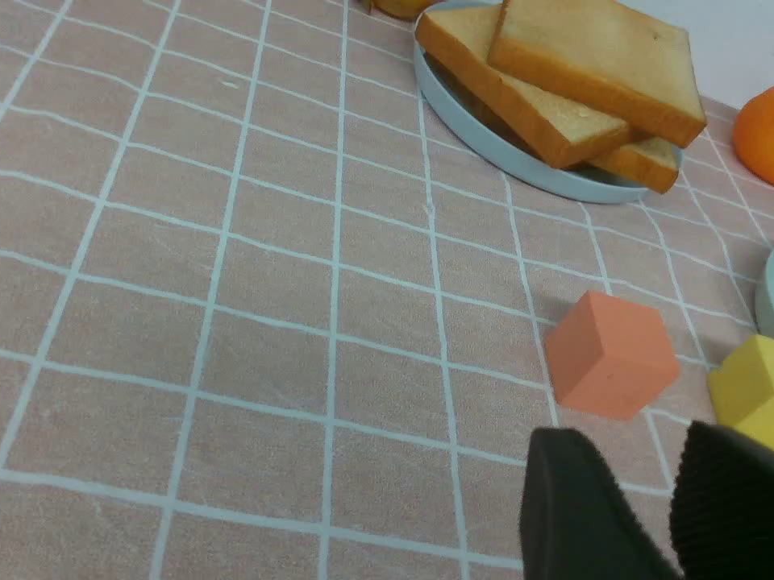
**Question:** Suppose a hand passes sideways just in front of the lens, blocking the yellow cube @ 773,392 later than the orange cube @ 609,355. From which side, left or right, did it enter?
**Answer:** Left

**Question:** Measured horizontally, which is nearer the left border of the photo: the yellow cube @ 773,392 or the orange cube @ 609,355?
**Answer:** The orange cube

